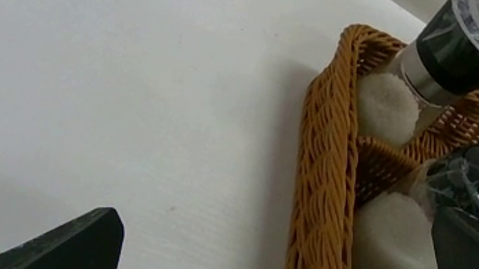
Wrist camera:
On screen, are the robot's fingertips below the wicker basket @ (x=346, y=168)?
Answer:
yes
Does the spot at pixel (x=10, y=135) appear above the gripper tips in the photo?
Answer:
yes
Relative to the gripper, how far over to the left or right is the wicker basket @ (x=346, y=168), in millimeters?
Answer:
37 mm right
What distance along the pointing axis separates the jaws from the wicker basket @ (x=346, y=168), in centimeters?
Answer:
11 cm
